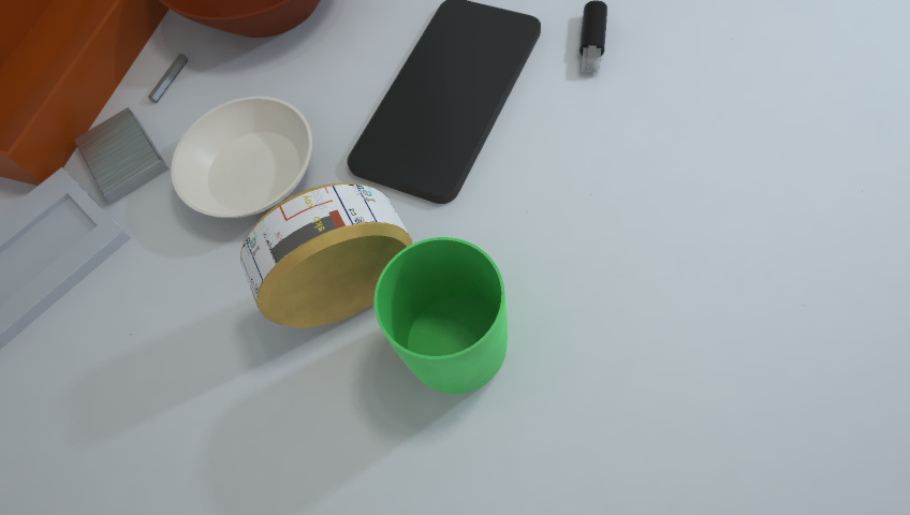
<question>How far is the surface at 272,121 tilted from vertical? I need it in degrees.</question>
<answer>approx. 39°</answer>
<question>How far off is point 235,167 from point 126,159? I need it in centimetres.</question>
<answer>approx. 7.6 centimetres</answer>
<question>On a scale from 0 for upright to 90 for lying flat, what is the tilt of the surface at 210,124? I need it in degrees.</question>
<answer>approx. 31°</answer>
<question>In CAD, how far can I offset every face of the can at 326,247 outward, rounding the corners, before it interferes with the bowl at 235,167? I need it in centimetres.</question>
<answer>approx. 4.5 centimetres</answer>
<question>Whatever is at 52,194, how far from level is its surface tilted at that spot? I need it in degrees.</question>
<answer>approx. 0°</answer>
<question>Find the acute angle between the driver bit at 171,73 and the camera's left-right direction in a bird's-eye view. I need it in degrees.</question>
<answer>approx. 68°</answer>
